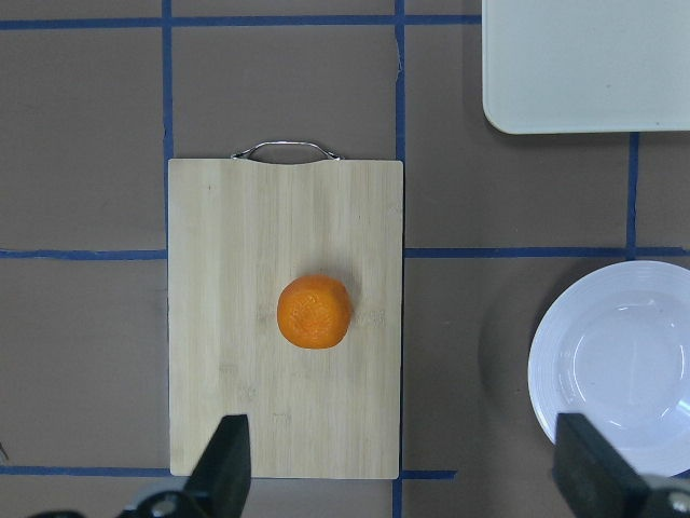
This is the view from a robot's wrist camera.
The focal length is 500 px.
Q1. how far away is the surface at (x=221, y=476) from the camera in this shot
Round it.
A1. Looks like 12cm.

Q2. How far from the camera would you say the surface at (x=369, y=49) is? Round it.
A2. I'd say 52cm.

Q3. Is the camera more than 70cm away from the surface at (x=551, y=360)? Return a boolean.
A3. False

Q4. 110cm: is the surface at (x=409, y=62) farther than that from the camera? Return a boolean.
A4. False

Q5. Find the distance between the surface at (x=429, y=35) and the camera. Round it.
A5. 51cm.

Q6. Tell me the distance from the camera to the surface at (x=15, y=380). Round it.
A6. About 54cm from the camera.

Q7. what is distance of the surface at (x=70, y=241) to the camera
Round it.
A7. Depth: 53cm.

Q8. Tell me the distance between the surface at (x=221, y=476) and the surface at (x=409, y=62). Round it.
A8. Looks like 48cm.

